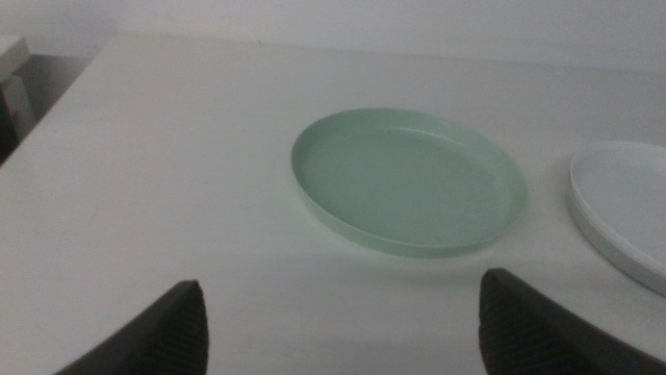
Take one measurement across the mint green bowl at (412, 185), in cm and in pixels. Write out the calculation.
Real size: about 18.1 cm
Edges: (291, 154), (521, 212)
Apparent size = sqrt((521 - 291)^2 + (212 - 154)^2) = 237 px
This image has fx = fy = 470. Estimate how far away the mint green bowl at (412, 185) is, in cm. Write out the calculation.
Distance = focal length * real size / apparent size = 470 * 18.1 / 237 = 35.9 cm
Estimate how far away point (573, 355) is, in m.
0.077
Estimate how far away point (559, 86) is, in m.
0.577
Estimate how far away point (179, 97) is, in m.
0.466
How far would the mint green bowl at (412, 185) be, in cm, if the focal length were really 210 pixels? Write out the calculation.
Distance = focal length * real size / apparent size = 210 * 18.1 / 237 = 16.0 cm
